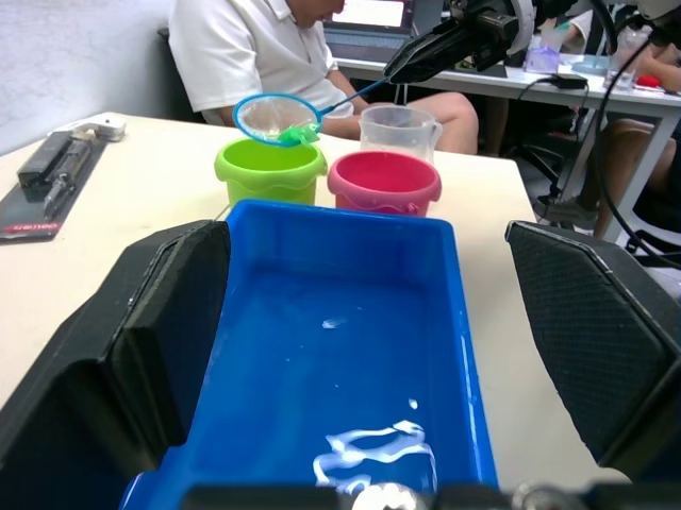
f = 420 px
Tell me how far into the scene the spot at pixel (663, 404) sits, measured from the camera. 2.3 in
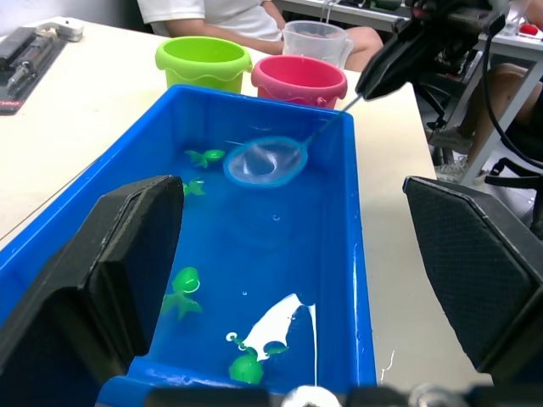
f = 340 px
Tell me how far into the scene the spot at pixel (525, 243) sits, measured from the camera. 2.3 in
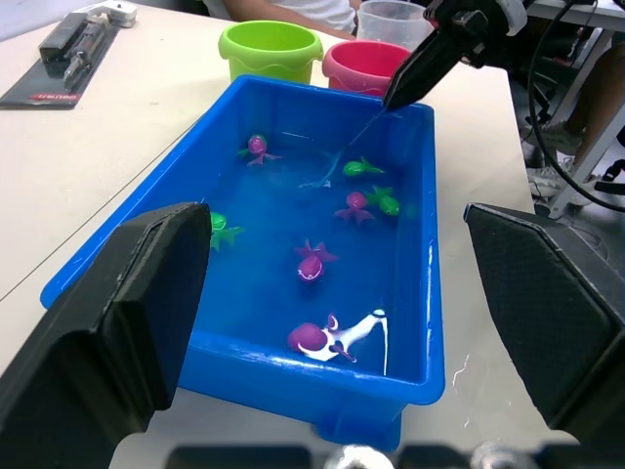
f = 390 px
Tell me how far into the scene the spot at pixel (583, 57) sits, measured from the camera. 60.3 in
